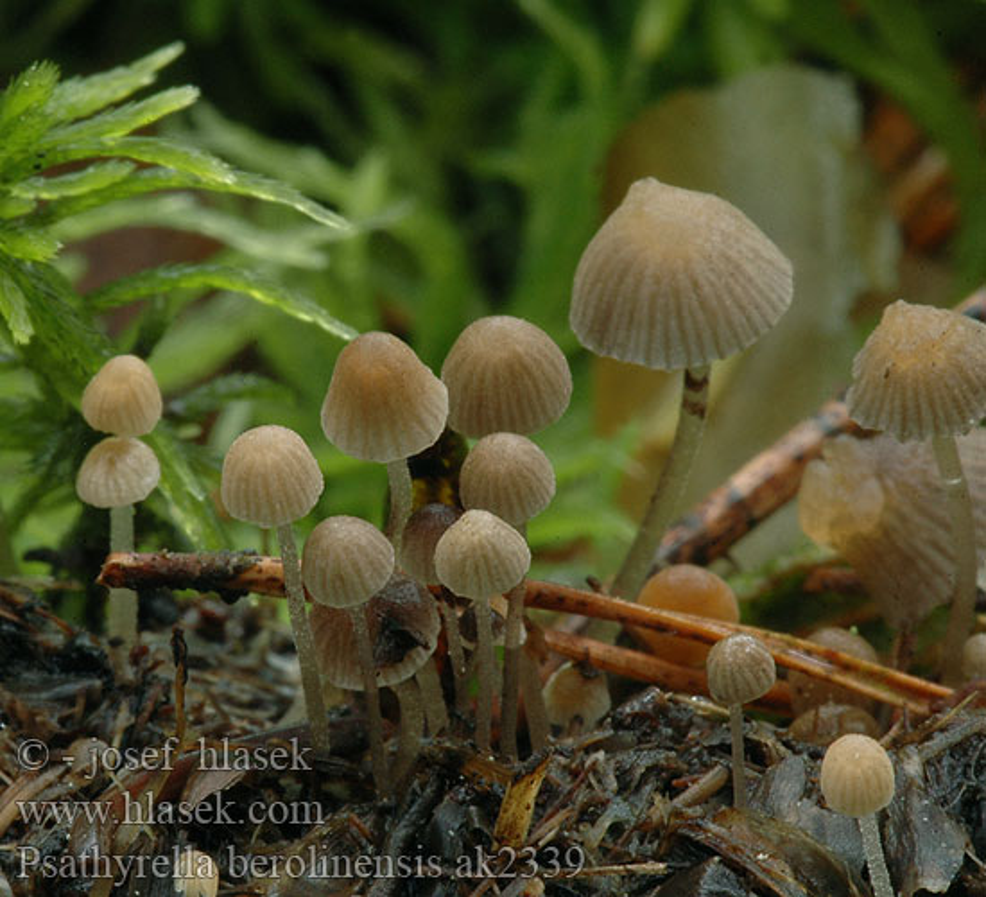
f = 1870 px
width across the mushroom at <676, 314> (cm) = 1.5
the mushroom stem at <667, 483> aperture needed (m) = 0.002
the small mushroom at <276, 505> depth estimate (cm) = 12.5
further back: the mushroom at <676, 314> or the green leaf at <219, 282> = green leaf
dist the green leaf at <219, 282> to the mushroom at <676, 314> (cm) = 4.5
